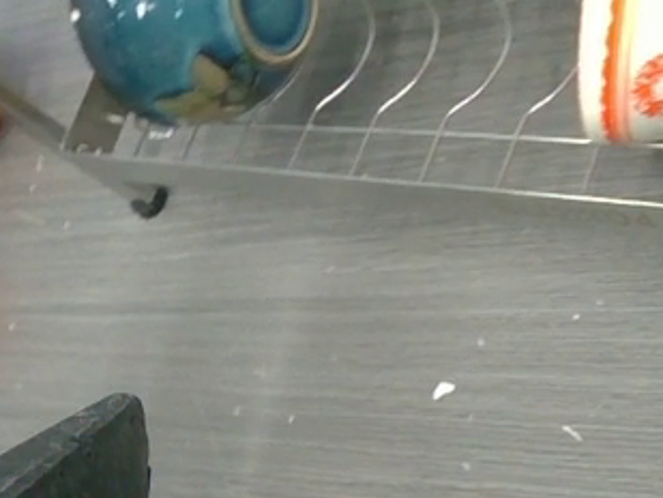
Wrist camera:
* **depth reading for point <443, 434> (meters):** 0.40
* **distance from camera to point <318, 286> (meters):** 0.47
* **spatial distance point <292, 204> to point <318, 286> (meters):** 0.06
